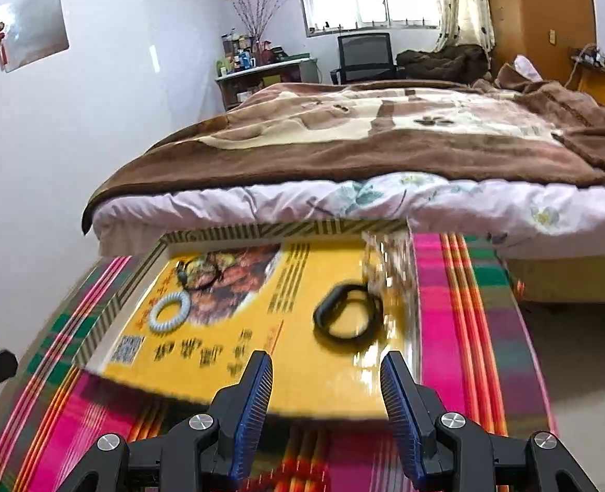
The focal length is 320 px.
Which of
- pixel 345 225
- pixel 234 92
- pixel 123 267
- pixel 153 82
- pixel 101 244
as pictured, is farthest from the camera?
pixel 234 92

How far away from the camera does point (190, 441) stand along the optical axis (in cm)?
6.4

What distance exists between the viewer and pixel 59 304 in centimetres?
116.8

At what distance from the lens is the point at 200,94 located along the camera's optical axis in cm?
216.9

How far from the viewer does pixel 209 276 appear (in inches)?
14.63

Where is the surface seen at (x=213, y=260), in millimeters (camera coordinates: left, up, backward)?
(115, -17, -402)

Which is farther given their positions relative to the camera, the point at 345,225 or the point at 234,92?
the point at 234,92

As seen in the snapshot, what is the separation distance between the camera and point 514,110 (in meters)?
1.08

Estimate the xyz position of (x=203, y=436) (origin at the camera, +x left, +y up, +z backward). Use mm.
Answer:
(26, -47, -67)

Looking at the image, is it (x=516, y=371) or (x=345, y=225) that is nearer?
(x=516, y=371)

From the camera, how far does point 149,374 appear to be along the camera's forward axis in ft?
0.87

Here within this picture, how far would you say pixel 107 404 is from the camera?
24.3cm

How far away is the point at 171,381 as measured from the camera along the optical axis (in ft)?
0.84

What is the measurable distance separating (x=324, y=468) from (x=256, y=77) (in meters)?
2.79

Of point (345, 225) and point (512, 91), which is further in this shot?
point (512, 91)

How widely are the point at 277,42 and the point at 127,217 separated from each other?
7.963ft

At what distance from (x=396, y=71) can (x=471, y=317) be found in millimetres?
2520

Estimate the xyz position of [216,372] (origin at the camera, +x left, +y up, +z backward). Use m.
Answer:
(0.076, -0.108, -0.256)

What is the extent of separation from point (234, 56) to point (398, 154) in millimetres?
2308

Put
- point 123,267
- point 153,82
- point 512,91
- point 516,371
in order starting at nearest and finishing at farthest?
point 516,371 → point 123,267 → point 512,91 → point 153,82

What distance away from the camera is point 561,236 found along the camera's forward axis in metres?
0.46

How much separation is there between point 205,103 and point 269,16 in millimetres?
1036

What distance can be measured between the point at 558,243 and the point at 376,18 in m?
2.60
